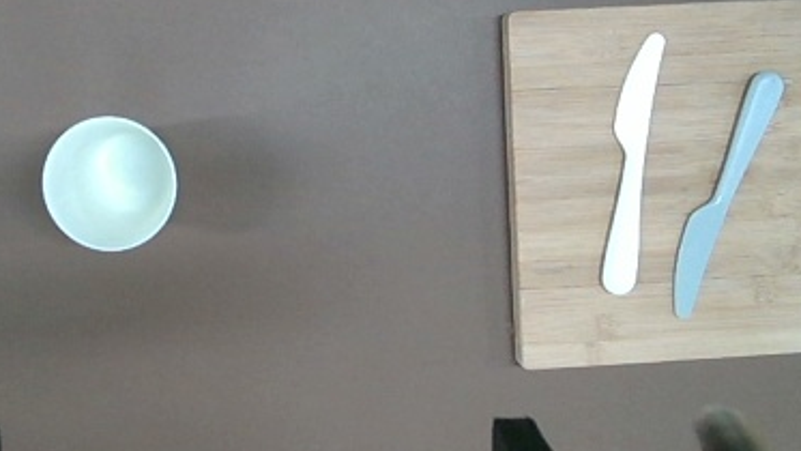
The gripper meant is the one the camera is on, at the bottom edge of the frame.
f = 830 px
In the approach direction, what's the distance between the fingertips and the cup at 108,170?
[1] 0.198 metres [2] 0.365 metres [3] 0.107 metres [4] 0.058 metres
2
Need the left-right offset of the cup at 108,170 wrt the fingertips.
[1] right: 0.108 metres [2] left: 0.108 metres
2
